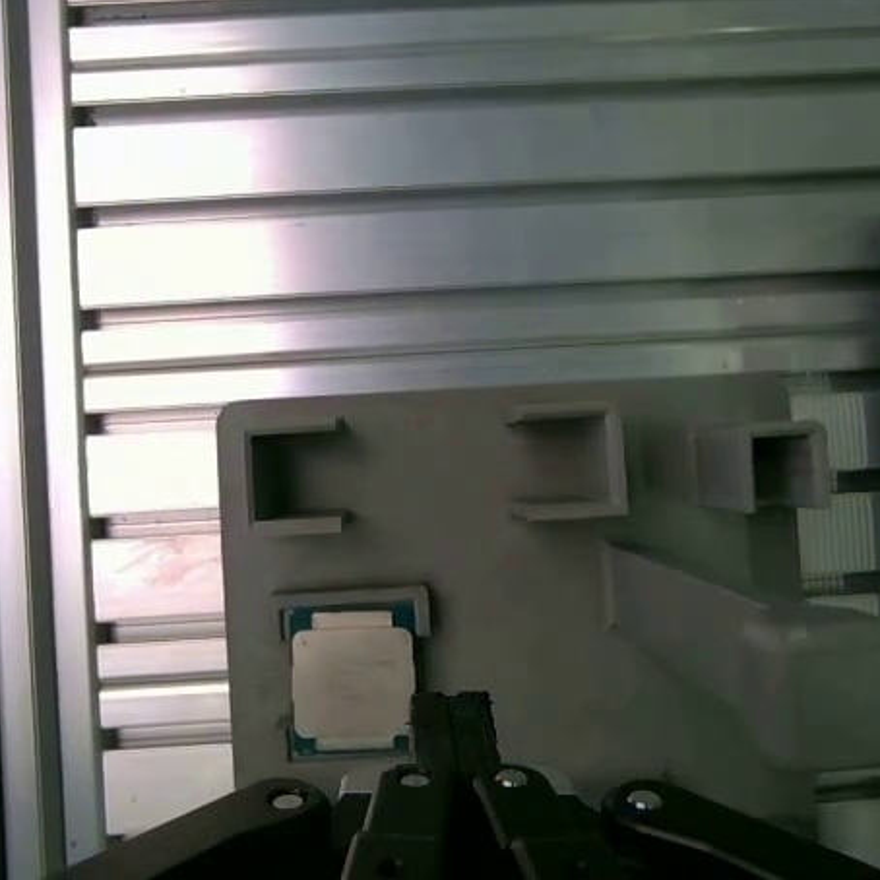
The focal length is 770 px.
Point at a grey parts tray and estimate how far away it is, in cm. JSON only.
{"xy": [578, 551], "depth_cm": 28.8}
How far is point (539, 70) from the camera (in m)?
0.300
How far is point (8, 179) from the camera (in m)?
0.294
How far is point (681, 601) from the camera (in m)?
0.216
